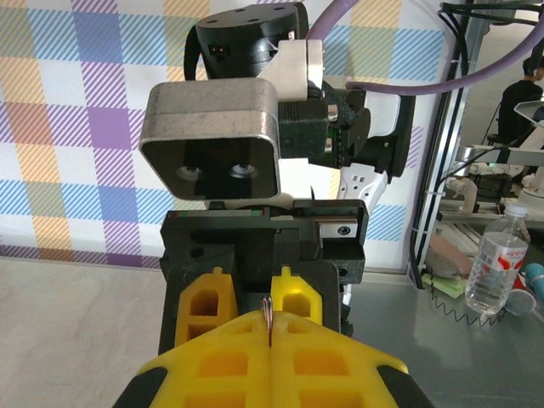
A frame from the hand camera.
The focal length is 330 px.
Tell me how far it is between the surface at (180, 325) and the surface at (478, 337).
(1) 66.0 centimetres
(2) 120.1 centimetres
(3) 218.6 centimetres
(1)

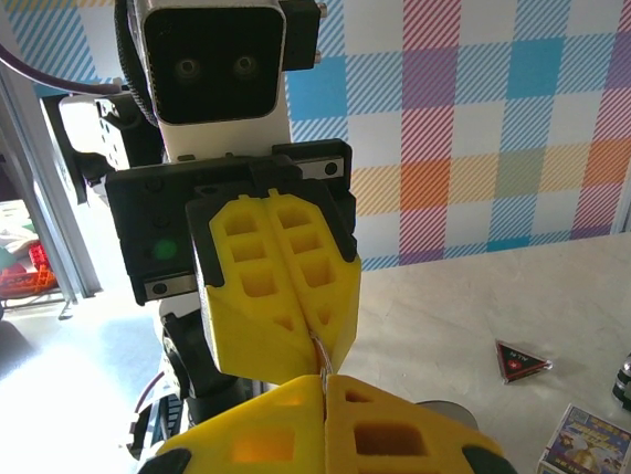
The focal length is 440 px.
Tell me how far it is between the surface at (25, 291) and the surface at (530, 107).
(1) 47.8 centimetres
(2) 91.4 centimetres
(2)

